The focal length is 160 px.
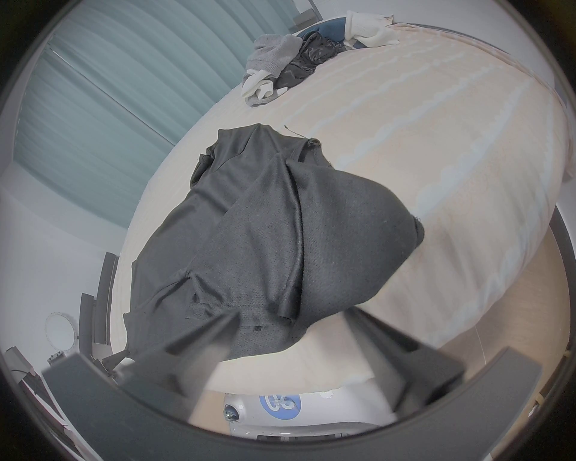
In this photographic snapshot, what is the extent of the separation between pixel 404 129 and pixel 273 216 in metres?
0.155

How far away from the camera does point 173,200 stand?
364 millimetres

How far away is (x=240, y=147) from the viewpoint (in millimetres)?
244

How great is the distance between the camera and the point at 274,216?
0.132m

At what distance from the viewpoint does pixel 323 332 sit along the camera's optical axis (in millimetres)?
89

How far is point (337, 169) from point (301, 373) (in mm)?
167

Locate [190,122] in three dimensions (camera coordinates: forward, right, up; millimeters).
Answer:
(1133, -923, 1013)

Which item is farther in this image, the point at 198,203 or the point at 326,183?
the point at 198,203

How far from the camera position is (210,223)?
19.0 centimetres

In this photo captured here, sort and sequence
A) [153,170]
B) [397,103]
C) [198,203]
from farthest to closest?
[153,170], [198,203], [397,103]

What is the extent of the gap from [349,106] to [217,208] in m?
0.221

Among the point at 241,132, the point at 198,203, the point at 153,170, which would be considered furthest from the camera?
the point at 153,170

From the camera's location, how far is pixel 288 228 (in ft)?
0.425

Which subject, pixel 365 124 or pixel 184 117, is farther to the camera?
pixel 184 117

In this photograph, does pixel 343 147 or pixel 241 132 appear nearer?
pixel 343 147

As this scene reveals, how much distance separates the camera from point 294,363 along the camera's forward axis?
88 mm

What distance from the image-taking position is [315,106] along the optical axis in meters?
0.201

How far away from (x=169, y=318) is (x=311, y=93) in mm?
445

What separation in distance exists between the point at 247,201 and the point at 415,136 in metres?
0.174

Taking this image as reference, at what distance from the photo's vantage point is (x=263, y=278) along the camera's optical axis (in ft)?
0.441

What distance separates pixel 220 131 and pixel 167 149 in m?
1.517

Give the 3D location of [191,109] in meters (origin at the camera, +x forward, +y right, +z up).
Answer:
(1.048, -0.876, 1.094)

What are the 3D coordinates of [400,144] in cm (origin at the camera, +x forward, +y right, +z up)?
(11.0, 10.1, 7.7)
